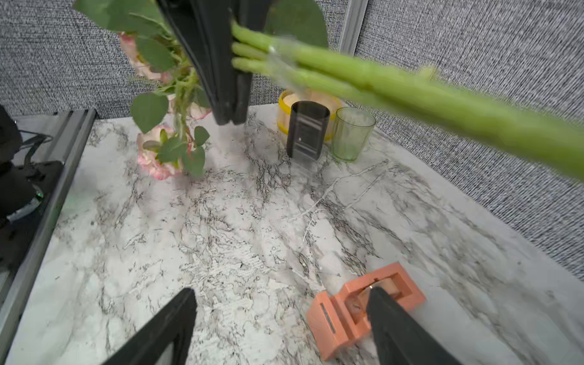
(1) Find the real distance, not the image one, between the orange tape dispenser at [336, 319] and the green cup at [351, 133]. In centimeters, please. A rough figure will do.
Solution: ~34 cm.
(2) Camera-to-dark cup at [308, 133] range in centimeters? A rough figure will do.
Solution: ~44 cm.
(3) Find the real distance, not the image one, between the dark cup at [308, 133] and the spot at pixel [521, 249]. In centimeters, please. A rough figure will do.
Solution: ~42 cm.
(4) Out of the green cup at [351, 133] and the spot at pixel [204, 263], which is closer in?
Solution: The spot at pixel [204, 263].
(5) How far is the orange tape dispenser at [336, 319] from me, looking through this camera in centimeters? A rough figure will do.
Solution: ~21 cm.
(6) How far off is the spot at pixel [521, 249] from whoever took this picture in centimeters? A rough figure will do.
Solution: ~39 cm.
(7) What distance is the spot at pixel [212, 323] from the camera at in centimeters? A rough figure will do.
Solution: ~24 cm.
